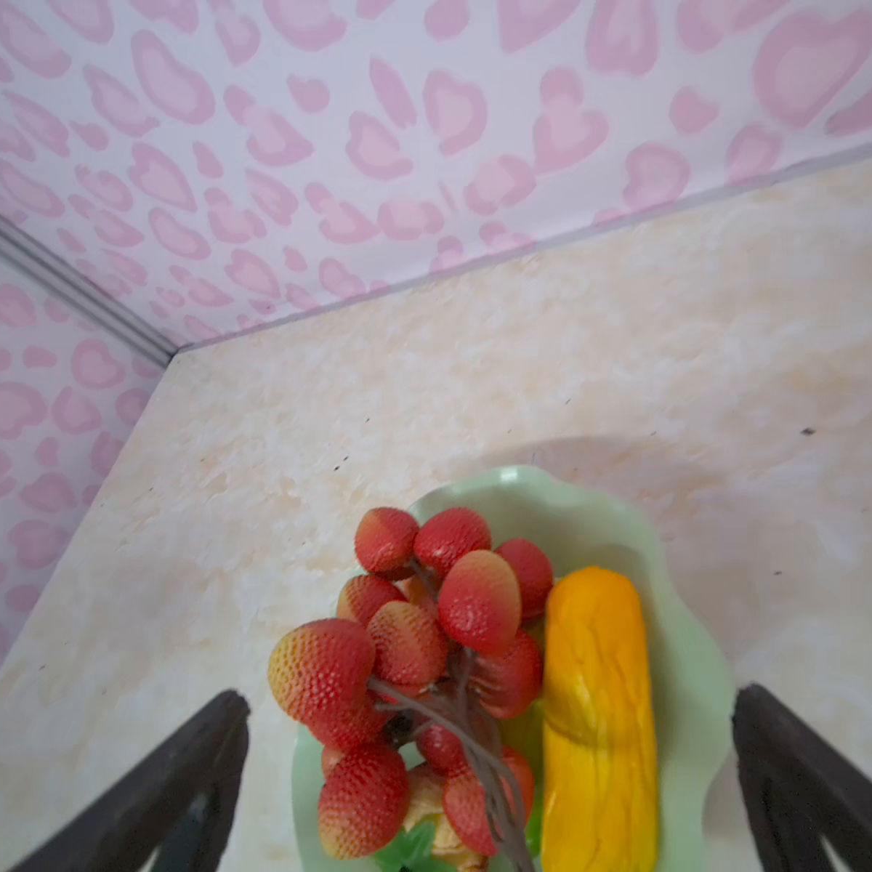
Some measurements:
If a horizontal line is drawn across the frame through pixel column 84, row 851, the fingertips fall above it.
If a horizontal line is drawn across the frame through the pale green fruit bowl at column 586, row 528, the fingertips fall below it.
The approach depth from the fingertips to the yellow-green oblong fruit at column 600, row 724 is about 66 mm.
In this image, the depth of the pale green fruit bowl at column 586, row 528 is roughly 264 mm.
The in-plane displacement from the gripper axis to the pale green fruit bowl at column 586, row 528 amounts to 56 mm to the right and 73 mm down.
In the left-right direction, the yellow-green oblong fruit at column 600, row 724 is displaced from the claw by 48 mm to the right.
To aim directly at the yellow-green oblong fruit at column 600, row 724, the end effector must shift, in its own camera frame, down.
